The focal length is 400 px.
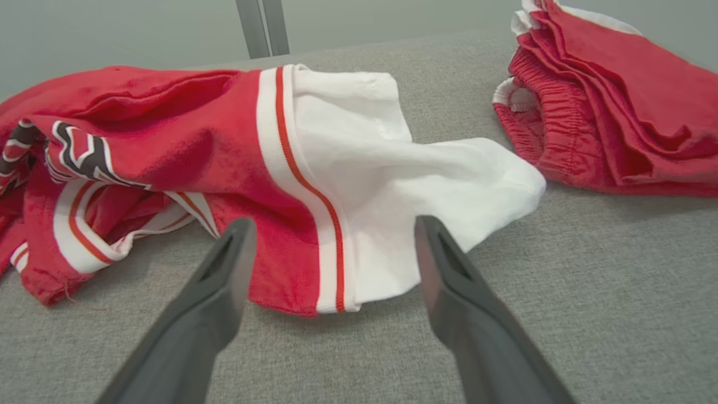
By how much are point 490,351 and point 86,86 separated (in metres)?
0.232

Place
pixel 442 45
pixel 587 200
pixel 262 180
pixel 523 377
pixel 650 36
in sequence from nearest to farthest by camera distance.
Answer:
pixel 523 377 → pixel 262 180 → pixel 587 200 → pixel 442 45 → pixel 650 36

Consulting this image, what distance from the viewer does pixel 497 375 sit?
68mm

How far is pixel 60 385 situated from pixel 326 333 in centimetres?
12.2

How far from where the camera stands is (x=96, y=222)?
195 mm

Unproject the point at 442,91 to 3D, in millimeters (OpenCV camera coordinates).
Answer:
(67, -89, 328)

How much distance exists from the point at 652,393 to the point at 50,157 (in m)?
0.274

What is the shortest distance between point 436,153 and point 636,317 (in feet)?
0.378

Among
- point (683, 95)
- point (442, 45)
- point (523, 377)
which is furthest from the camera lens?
point (442, 45)

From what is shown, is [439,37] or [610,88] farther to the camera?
[439,37]

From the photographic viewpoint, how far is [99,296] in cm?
19.3

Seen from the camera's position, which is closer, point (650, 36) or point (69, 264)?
point (69, 264)

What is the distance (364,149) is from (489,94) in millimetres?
188

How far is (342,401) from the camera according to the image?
0.161 metres

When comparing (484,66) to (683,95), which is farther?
(484,66)

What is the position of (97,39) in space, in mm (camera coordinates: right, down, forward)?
(-457, -286, 644)

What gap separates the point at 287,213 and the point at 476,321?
5.20 inches

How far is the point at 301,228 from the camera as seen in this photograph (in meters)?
0.200

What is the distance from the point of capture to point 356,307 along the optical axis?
0.166 m

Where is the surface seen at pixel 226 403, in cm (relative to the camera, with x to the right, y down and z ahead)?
(-5.5, 8.4, 16.1)

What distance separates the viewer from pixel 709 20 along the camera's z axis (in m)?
0.769

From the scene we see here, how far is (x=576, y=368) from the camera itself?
0.171 meters

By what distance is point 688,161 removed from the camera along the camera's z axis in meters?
0.203
